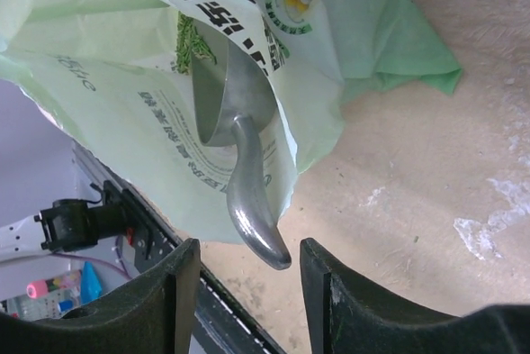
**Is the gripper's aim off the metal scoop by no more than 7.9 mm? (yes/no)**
no

